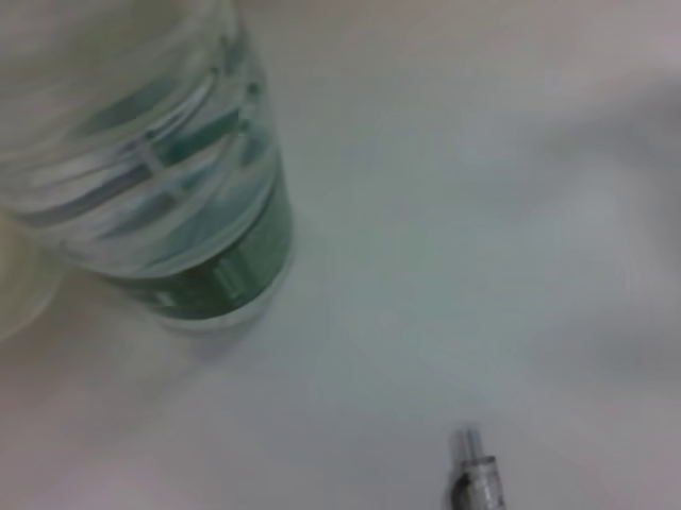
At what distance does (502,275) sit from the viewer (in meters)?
0.23

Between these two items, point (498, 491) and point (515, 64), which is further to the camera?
point (515, 64)

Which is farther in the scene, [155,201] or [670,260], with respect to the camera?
[670,260]

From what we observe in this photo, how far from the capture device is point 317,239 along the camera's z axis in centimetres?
23.3

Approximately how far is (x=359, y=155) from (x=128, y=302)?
3.88 inches

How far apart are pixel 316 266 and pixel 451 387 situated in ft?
0.20

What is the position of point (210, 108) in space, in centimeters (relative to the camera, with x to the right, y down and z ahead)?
(-2.2, -2.7, 11.5)

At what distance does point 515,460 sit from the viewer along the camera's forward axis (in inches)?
8.32

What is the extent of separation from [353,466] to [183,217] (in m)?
0.12

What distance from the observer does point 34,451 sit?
0.22 m

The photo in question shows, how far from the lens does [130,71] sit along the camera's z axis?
0.10 metres

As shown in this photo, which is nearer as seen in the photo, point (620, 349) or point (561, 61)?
point (620, 349)

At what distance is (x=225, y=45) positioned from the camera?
11.5 centimetres

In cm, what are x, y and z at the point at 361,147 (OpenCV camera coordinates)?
(1.0, -4.2, 24.2)

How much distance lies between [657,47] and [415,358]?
0.15 meters

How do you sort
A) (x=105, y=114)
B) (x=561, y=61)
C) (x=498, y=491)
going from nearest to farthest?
1. (x=105, y=114)
2. (x=498, y=491)
3. (x=561, y=61)

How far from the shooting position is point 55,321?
0.23m

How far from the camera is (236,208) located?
0.14 metres

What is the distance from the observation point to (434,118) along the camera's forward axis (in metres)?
0.24

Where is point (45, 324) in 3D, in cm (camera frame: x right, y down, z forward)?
(-10.0, 2.3, 22.7)

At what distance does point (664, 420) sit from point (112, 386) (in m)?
0.18

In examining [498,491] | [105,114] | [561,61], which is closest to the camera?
[105,114]

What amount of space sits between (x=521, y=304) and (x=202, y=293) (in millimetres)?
114
